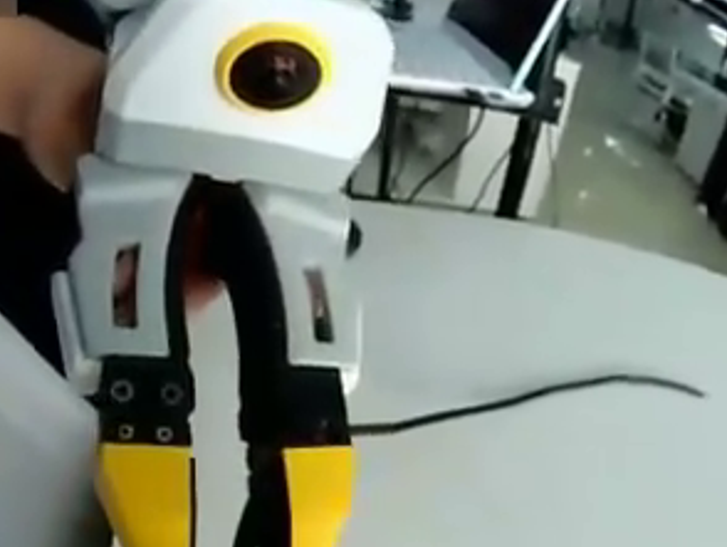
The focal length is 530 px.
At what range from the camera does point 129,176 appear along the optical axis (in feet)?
0.450

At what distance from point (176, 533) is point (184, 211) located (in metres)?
0.089

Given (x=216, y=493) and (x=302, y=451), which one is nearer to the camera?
(x=302, y=451)

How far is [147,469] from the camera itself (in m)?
0.101

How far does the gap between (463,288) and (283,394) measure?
0.373 m

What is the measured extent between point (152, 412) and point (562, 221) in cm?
242.9

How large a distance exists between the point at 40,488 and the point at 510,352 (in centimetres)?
37.0

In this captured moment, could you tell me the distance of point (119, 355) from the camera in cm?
11.1

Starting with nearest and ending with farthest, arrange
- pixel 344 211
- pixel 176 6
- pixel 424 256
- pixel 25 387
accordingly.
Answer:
pixel 176 6
pixel 344 211
pixel 25 387
pixel 424 256

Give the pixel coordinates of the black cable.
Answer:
(255, 518)

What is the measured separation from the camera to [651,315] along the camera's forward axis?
0.527m

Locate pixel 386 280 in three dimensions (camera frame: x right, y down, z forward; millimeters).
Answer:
(21, 6, 469)

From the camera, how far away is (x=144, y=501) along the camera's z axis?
0.098 meters

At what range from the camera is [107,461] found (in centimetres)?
9.8

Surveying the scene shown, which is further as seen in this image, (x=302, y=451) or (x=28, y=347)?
(x=28, y=347)

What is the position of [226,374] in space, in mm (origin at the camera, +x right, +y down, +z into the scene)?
(-97, 71, 355)

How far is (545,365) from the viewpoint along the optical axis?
423 mm

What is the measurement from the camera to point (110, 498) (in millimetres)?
96
